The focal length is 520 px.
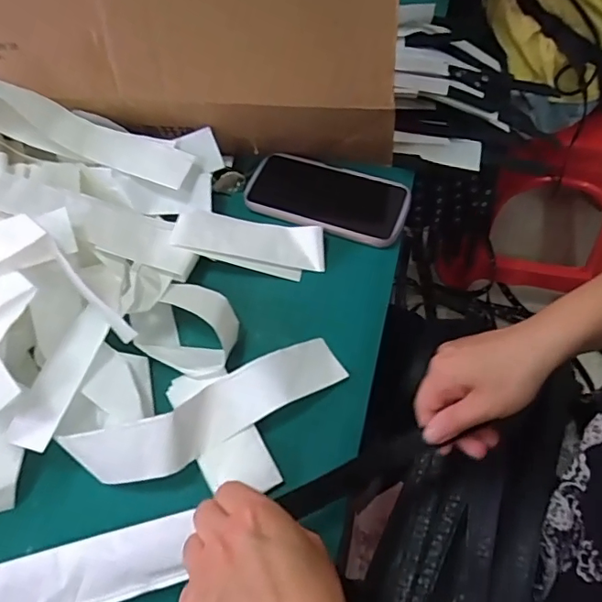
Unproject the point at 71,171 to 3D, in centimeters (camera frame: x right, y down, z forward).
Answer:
(-24.8, -14.1, 55.3)

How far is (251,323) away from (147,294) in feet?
0.321

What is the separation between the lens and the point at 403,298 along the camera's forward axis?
1.256m

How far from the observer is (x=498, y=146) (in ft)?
1.951

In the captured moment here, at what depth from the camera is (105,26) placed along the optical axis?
1.549ft

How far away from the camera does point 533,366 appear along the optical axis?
37.2cm

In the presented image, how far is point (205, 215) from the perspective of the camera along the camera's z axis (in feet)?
1.730

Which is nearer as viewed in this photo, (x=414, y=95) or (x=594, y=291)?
(x=594, y=291)

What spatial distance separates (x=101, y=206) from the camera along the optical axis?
0.496 meters

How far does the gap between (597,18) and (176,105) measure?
2.108 feet

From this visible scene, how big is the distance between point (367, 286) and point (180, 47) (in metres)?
0.294

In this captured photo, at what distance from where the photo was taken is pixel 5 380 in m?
0.391

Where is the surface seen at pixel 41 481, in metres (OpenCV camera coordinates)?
(-0.210, 0.144, 0.442)

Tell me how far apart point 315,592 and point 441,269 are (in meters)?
1.045

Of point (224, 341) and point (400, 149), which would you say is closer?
point (224, 341)

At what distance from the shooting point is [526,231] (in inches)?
55.56

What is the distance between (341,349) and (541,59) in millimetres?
636

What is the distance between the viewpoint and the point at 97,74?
1.644ft

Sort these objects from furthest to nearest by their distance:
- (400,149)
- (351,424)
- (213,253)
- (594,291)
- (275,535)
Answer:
(400,149), (213,253), (351,424), (594,291), (275,535)

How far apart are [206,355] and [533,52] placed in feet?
2.302

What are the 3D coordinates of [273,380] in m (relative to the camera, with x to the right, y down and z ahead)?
(-0.023, 0.065, 0.441)

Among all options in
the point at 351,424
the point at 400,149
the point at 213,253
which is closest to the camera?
the point at 351,424

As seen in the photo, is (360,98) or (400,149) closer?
(360,98)
